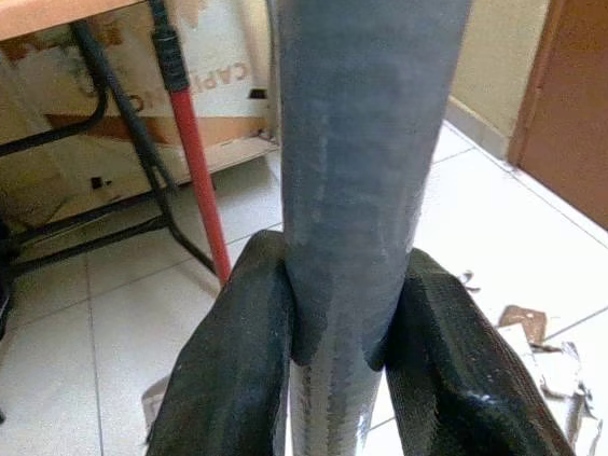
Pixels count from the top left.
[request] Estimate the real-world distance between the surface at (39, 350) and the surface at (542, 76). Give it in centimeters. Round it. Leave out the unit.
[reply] 127
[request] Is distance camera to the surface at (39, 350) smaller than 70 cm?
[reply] no
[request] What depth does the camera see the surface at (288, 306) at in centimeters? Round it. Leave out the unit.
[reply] 7
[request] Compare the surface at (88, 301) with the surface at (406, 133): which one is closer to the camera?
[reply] surface at (406, 133)
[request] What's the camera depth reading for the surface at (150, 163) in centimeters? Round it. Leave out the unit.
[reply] 85
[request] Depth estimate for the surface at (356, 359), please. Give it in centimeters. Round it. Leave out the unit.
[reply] 8
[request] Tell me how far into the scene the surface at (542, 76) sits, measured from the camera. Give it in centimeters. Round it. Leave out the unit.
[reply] 97
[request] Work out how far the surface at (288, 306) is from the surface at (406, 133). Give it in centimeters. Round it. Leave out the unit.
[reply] 3
